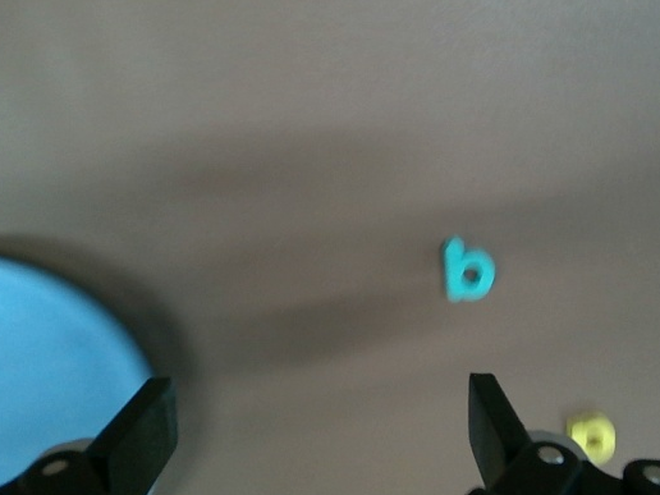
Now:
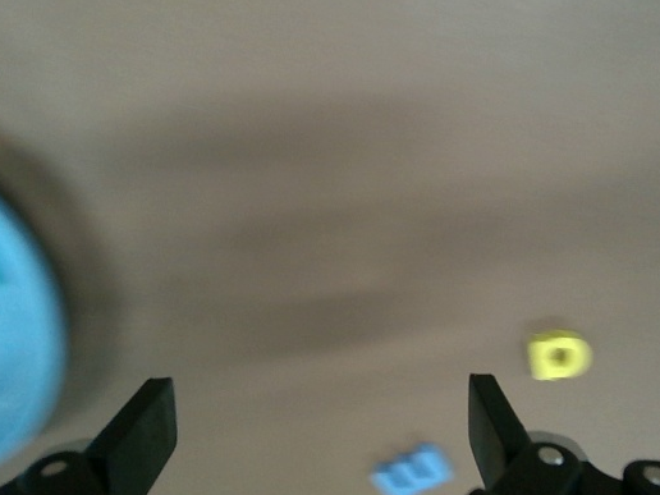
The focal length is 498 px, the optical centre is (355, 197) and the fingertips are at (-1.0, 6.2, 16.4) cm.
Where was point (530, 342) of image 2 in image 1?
[569, 422]
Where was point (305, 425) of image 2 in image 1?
out of view
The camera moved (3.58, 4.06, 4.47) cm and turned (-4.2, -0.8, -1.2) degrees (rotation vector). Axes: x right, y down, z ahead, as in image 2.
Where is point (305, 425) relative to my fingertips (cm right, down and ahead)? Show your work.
Same point in image 1: out of view, so can't triangulate
Depth by eye ≈ 27.1 cm
Right of the camera = (x - centre x) · depth / focal length = (305 - 355) · 27.1 / 498 = -2.7 cm
Down from the camera = (y - centre y) · depth / focal length = (425 - 197) · 27.1 / 498 = 12.4 cm
Offset = (right, down, depth) - fingertips = (-2.7, 12.4, 27.1) - (-1.0, 6.2, 16.4) = (-1.7, 6.2, 10.7) cm
Between the fingers? no
